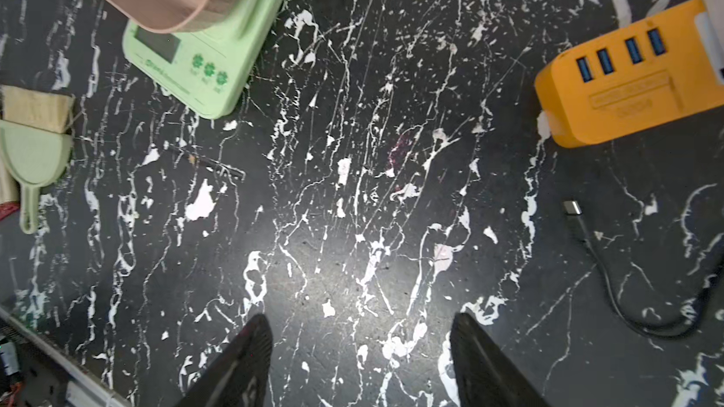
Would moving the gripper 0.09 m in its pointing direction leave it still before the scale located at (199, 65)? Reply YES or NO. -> YES
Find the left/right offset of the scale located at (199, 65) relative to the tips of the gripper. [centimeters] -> 13.7 to the left
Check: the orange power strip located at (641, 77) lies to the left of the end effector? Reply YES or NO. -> NO
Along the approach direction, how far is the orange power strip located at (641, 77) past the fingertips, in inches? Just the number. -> 3.4
